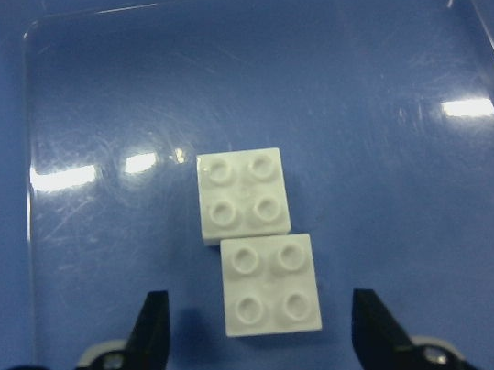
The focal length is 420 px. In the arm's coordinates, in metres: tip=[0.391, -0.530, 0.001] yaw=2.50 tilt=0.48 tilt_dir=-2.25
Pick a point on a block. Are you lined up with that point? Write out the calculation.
Block: at (269, 289)
Spot straight below the gripper: (260, 312)
Gap right in the picture ≈ 0.002 m
Gap up in the picture ≈ 0.006 m
Picture right, in the arm's axes = (cos(yaw), sin(yaw)) = (cos(2.50), sin(2.50)) = (-0.801, 0.598)
Picture up, in the arm's axes = (-sin(yaw), cos(yaw)) = (-0.598, -0.801)
Move = gap right * picture right + gap up * picture up = 0.002 * (-0.801, 0.598) + 0.006 * (-0.598, -0.801) = (-0.005, -0.004) m
Target = tip + move = (0.391, -0.530) + (-0.005, -0.004) = (0.386, -0.534) m
Distance to move = sqrt((-0.005)^2 + (-0.004)^2) = 0.006 m
Lined up (within 0.02 m)? 0.006 < 0.02, so yes
